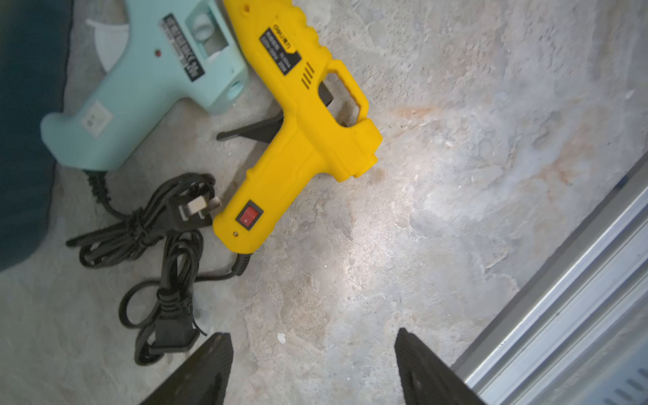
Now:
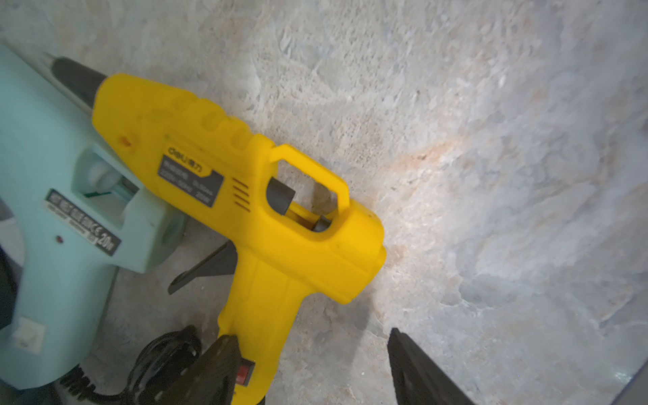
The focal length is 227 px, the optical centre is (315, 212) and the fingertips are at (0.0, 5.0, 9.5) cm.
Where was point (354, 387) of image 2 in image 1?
[315, 277]
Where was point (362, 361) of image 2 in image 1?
[329, 255]
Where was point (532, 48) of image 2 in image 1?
[490, 69]
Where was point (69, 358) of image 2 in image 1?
[112, 156]
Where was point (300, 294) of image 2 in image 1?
[315, 167]
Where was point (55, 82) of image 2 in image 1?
out of view
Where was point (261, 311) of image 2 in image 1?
[284, 170]
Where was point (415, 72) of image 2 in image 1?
[425, 55]
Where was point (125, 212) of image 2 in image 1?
[211, 57]
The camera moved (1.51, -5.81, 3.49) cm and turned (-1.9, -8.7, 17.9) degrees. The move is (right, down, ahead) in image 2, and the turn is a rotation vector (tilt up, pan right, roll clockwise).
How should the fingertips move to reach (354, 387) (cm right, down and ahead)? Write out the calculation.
Same point in image 1: (315, 277)
Lens distortion: small
Corrected for the turn = (315, 277) rotated by (1.9, 8.7, -17.9) degrees = (368, 262)
Disparity in y = 262 - 387 = -125 px
Pixels from centre = 262 - 212 = 50 px
Depth = (focal length · move down - pixels from centre · move ahead) / disparity = (227 · (-5.81) - 50 · 3.49) / (-125) = (-1318.87 - 174.5) / (-125) = -1493.37 / (-125) = 11.9 cm
Right of the camera ≈ 2.1 cm
Down from the camera ≈ 8.6 cm
From the fingertips = (right, down, depth) - fingertips = (2.1, 8.6, 11.9) - (0.0, 5.0, 9.5) = (2.1, 3.6, 2.4) cm
Between the fingers? no
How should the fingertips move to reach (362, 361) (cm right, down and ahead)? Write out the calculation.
Same point in image 1: (329, 255)
Lens distortion: small
Corrected for the turn = (329, 255) rotated by (1.9, 8.7, -17.9) degrees = (375, 236)
Disparity in y = 236 - 361 = -125 px
Pixels from centre = 236 - 212 = 24 px
Depth = (focal length · move down - pixels from centre · move ahead) / disparity = (227 · (-5.81) - 24 · 3.49) / (-125) = (-1318.87 - 83.76) / (-125) = -1402.63 / (-125) = 11.2 cm
Right of the camera ≈ 2.4 cm
Down from the camera ≈ 6.9 cm
From the fingertips = (right, down, depth) - fingertips = (2.4, 6.9, 11.2) - (0.0, 5.0, 9.5) = (2.4, 1.9, 1.7) cm
Between the fingers? no
